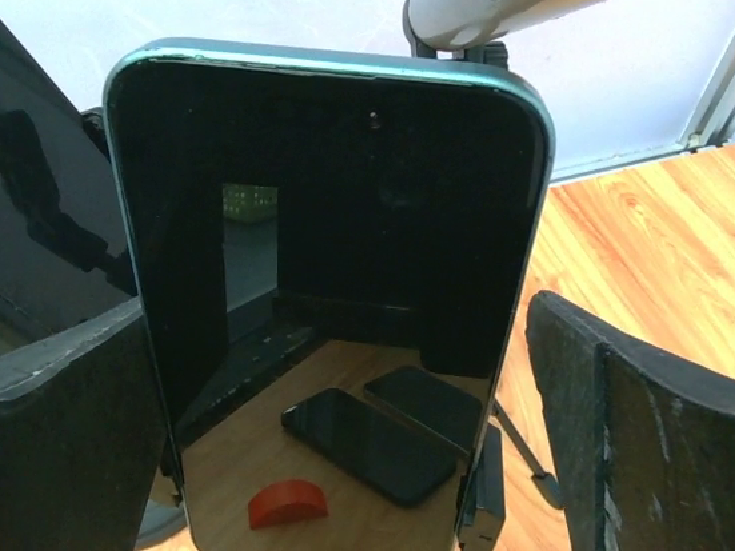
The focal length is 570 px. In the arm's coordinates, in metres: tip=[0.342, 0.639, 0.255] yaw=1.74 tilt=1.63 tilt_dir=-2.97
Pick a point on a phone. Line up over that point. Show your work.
Phone: at (364, 443)
Where the gripper would land: (363, 542)
Gap right in the image ≈ 0.002 m
Gap up in the image ≈ -0.040 m, after correcting for the viewing angle (in raw pixels, the point is above the landing spot)
Image right, in the arm's axes = (cos(yaw), sin(yaw)) = (cos(1.74), sin(1.74)) = (-0.168, 0.986)
Image up, in the arm's axes = (-sin(yaw), cos(yaw)) = (-0.986, -0.168)
Move = gap right · image right + gap up · image up = 0.002 · (-0.168, 0.986) + (-0.040) · (-0.986, -0.168) = (0.039, 0.009) m
Goal = tip + move = (0.342, 0.639) + (0.039, 0.009) = (0.381, 0.648) m
Length of the move = √(0.039² + 0.009²) = 0.040 m
Already lined up (within 0.02 m)? 0.040 ≥ 0.02, so no
